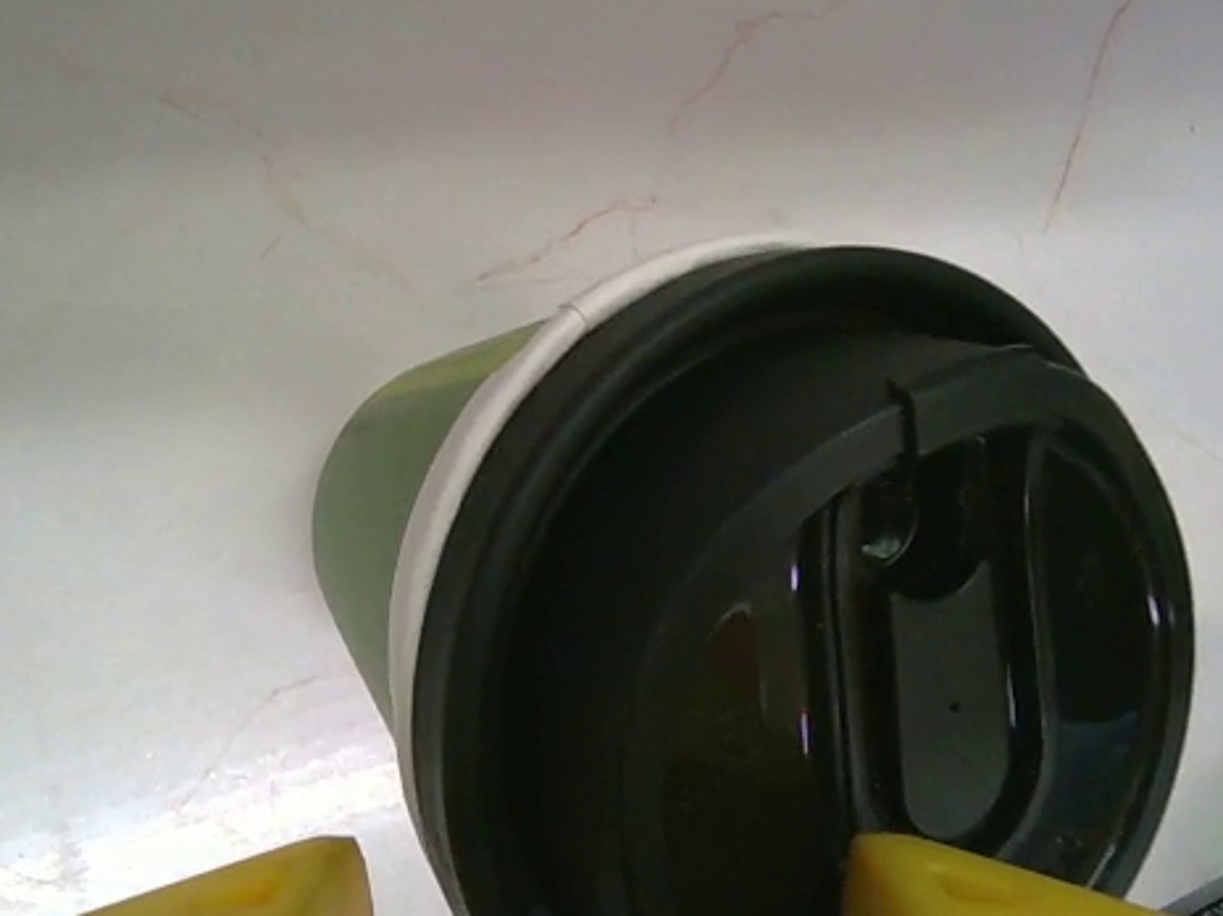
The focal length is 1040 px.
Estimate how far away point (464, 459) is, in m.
0.09
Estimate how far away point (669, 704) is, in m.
0.08
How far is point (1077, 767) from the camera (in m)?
0.11
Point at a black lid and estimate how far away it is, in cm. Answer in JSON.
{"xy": [798, 693], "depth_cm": 8.7}
